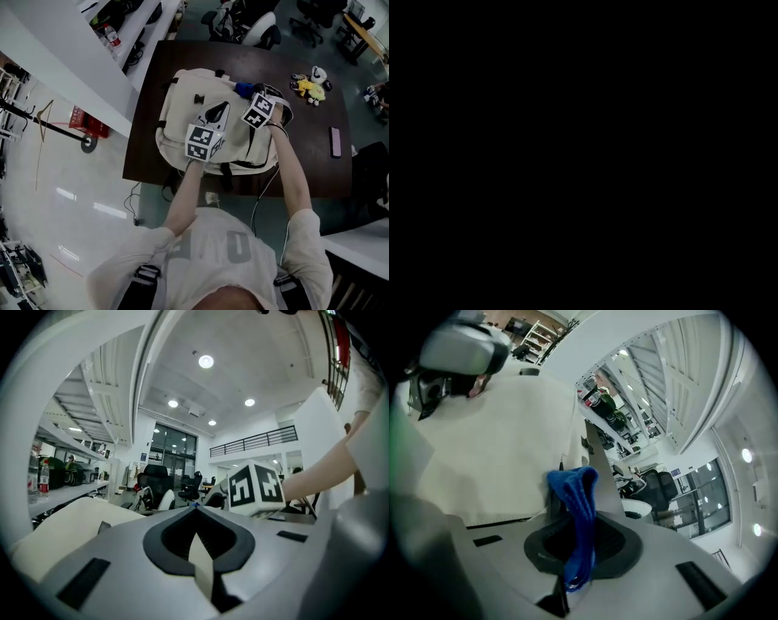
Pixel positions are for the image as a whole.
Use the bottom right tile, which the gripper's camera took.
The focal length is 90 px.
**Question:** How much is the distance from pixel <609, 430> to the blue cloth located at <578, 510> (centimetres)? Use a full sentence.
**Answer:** From pixel <609, 430> to the blue cloth located at <578, 510> it is 125.8 cm.

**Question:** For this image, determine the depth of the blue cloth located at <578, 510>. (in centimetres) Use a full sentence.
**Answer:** In this image, the depth of the blue cloth located at <578, 510> is roughly 8.0 cm.

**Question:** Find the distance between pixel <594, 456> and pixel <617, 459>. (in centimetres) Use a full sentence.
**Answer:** From pixel <594, 456> to pixel <617, 459> it is 189.3 cm.

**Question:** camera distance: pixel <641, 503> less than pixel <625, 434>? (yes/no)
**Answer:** Yes.

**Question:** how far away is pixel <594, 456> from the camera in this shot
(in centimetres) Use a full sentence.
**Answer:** From the viewpoint of this photo, pixel <594, 456> is 45.7 cm away.

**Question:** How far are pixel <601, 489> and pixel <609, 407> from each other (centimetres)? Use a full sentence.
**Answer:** Going straight from pixel <601, 489> to pixel <609, 407> covers 101.6 cm.

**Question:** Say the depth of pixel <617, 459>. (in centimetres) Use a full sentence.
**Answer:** The camera sees pixel <617, 459> at a depth of 219.5 cm.

